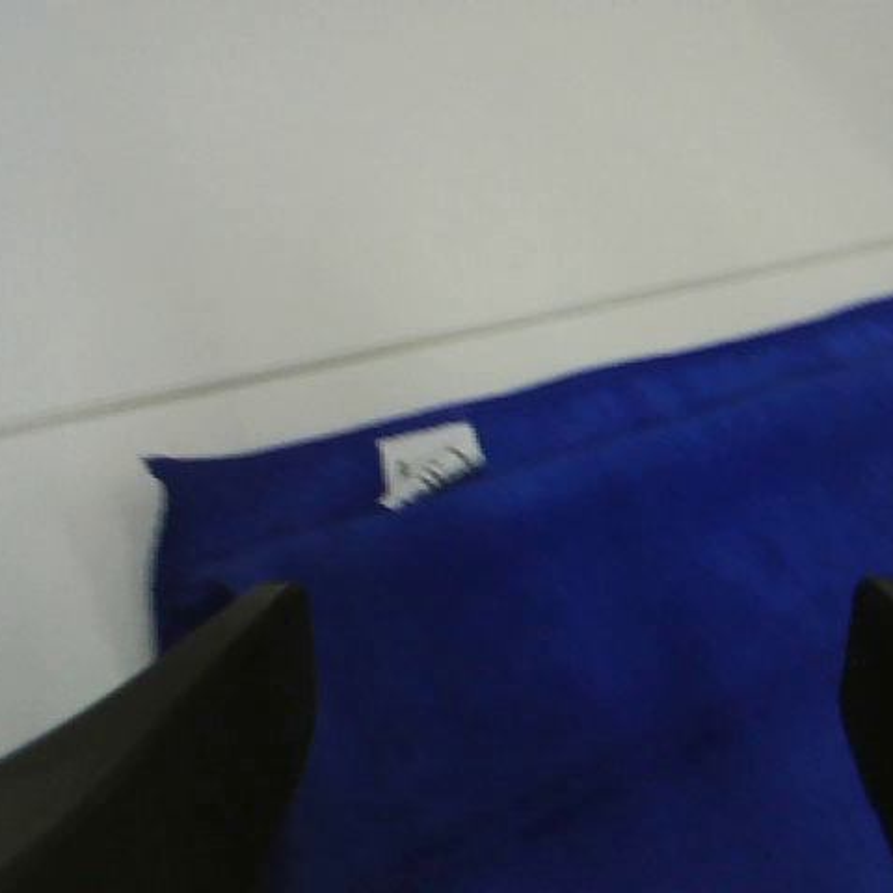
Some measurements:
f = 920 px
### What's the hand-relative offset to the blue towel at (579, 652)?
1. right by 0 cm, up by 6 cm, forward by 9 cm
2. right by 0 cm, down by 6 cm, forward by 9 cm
2

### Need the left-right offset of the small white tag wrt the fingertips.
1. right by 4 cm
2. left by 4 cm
2

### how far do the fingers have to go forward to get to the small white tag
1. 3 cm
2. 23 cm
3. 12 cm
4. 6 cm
3

